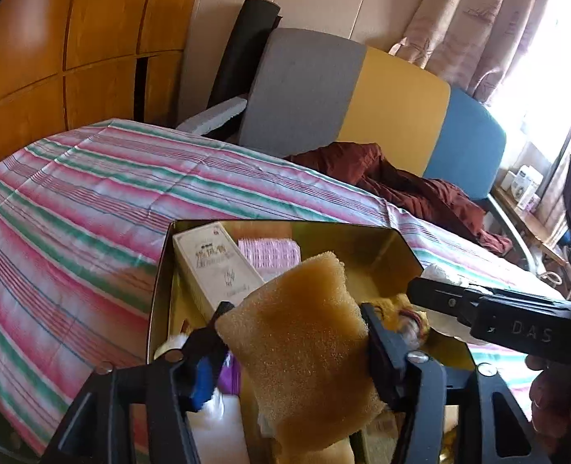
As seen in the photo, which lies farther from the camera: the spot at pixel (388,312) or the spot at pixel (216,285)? the spot at pixel (388,312)
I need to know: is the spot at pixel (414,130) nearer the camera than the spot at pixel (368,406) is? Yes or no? no
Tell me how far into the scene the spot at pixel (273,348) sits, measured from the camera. 8.4 centimeters
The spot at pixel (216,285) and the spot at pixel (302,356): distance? 12.2 centimeters
